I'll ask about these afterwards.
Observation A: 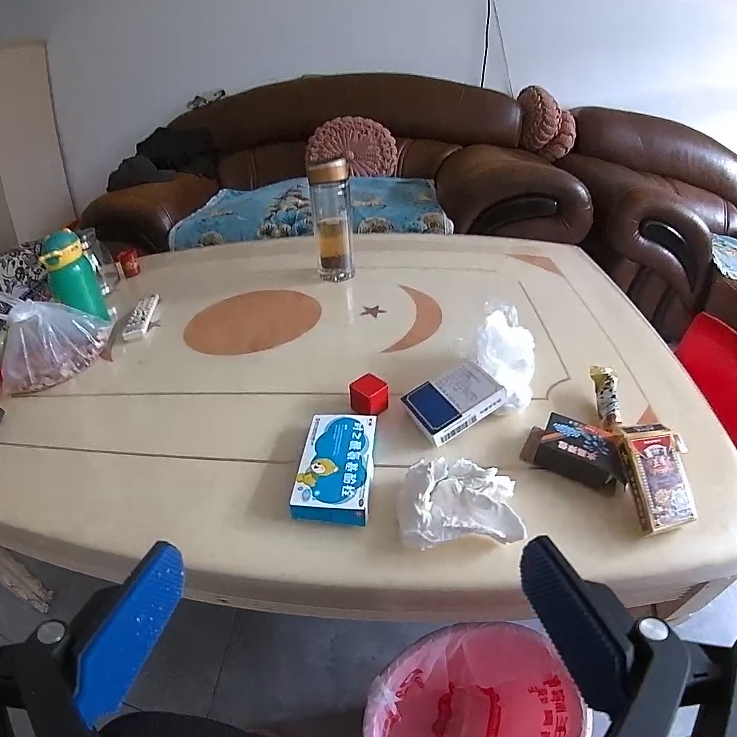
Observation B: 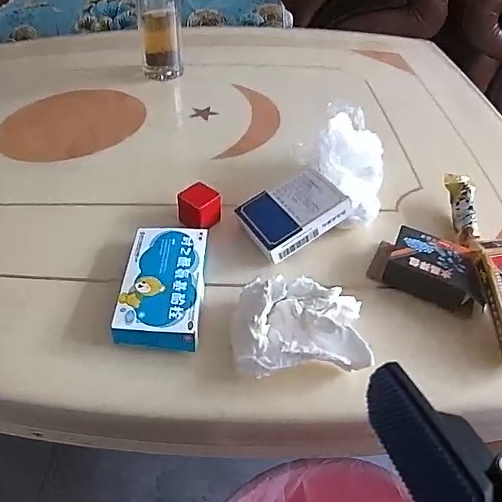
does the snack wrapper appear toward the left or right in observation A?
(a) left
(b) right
b
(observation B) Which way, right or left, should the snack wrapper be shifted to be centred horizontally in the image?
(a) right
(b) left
b
